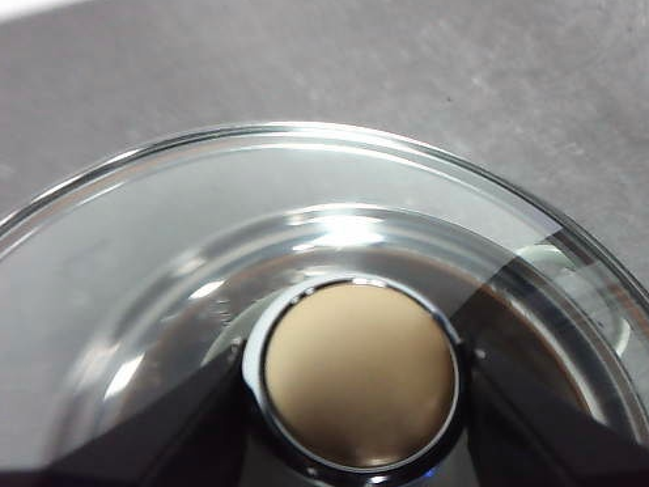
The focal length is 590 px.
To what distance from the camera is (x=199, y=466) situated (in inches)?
3.69

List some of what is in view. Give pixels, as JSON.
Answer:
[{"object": "lid", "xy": [124, 250]}]

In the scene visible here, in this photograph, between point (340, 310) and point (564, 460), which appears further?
point (340, 310)

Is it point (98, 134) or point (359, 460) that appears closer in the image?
point (359, 460)

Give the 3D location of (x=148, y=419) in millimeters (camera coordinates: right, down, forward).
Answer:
(-27, 27, 94)

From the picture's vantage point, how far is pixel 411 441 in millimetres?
99

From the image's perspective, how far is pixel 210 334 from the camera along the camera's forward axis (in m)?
0.193

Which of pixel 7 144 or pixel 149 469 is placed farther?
pixel 7 144

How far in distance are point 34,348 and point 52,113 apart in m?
0.221

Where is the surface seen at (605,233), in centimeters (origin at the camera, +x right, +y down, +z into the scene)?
(22.0, -0.8, 45.7)

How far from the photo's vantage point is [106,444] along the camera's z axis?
0.089 meters

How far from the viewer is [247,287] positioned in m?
0.201

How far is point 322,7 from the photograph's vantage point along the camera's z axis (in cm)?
60.8

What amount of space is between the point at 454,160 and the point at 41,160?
15.25 inches

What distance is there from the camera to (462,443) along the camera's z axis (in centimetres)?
11.6

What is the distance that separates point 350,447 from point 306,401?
11mm

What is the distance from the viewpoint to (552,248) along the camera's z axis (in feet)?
0.662

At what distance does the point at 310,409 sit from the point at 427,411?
2.0 cm
